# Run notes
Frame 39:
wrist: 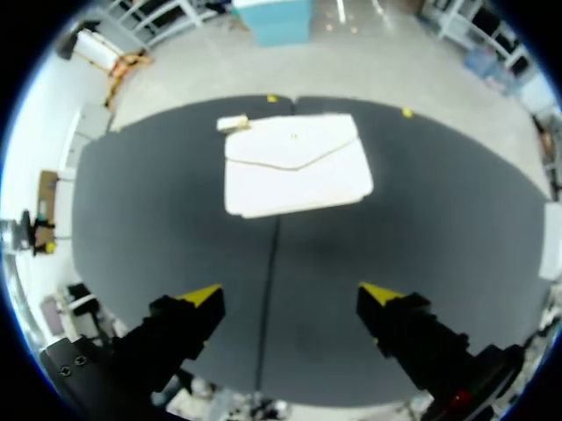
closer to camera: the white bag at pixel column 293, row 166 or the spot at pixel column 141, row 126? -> white bag at pixel column 293, row 166
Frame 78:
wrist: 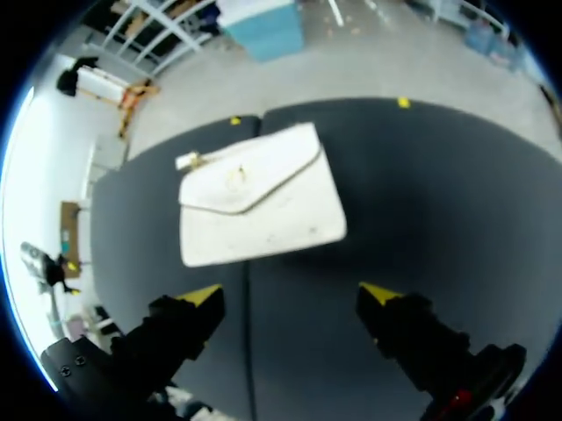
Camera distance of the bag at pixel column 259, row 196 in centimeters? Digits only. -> 18.2
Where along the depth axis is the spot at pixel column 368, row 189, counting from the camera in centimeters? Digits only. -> 20.7
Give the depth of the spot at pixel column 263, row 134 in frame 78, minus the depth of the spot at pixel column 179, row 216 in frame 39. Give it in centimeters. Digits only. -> -6.9
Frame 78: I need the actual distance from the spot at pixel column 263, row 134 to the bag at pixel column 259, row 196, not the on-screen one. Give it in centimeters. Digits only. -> 12.9
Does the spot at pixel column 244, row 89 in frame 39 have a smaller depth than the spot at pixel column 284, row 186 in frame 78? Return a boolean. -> False
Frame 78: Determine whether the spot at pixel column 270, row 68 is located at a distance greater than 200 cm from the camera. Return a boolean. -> False
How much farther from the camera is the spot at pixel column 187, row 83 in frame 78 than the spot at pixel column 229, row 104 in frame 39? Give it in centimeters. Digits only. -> 119.5
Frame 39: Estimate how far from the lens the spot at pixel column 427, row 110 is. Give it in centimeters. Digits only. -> 28.2
